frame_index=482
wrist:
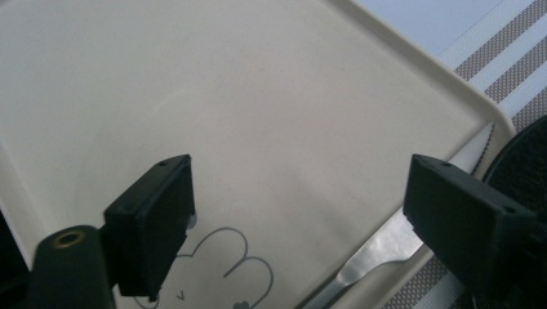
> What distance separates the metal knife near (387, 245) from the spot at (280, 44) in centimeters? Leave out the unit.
15.4
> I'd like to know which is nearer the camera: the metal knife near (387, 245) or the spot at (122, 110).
metal knife near (387, 245)
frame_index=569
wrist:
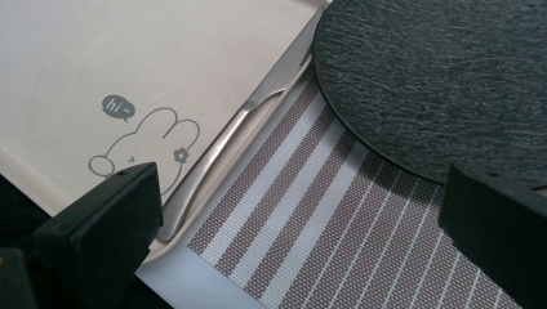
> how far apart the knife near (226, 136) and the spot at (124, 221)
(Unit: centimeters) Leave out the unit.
14.6
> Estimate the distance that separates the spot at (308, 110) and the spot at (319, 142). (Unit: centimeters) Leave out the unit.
2.9
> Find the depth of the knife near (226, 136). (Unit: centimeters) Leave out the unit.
21.3
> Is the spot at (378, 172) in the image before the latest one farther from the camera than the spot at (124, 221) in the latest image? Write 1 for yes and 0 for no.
1
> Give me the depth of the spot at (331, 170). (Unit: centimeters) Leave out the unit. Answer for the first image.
17.6
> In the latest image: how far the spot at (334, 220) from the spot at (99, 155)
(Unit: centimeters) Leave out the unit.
18.0
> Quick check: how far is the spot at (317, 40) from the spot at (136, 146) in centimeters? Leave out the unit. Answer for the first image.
15.1
